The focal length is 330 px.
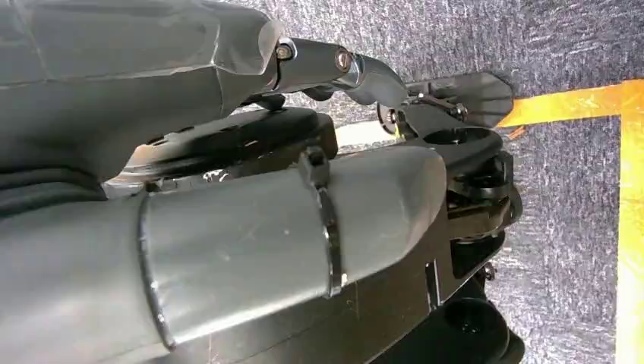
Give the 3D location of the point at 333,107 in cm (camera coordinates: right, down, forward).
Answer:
(0.4, -12.8, 52.1)

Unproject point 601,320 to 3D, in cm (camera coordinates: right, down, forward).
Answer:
(37.7, 18.5, 45.0)

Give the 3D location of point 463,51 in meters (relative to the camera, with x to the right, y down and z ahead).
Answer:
(0.168, -0.172, 0.411)

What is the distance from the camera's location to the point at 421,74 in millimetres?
446

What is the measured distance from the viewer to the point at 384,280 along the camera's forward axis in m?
0.159

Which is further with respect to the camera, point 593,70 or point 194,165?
point 593,70

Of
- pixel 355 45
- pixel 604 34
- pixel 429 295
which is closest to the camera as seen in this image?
pixel 429 295

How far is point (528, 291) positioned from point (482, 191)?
39.2 cm

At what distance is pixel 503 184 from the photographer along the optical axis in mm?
193

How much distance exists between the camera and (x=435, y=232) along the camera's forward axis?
0.568 feet

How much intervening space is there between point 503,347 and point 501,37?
0.339m

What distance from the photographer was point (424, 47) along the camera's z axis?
1.414 ft

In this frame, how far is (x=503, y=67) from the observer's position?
1.300 feet

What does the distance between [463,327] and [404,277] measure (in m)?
0.138

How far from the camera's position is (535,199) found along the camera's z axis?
43.2cm

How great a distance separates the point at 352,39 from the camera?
0.470 meters

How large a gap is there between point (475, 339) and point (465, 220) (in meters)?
0.127

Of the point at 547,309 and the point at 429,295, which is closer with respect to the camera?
the point at 429,295

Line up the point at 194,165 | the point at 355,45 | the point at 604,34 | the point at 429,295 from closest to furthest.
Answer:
the point at 194,165, the point at 429,295, the point at 604,34, the point at 355,45

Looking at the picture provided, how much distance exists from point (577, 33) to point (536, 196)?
196 millimetres

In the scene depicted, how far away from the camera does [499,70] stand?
1.310 ft

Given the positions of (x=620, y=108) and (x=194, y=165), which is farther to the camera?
(x=620, y=108)

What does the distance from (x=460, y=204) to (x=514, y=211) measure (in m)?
0.041
